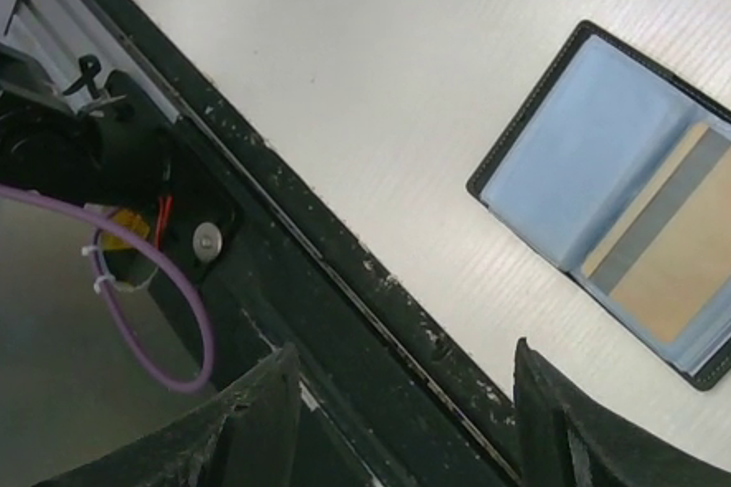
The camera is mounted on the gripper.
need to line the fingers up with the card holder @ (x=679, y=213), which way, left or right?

right

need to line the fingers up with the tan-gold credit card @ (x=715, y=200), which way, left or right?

right

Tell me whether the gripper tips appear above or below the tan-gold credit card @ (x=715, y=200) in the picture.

below

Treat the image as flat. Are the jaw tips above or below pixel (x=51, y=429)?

above

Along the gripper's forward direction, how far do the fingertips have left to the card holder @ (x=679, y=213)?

about 12.5 centimeters

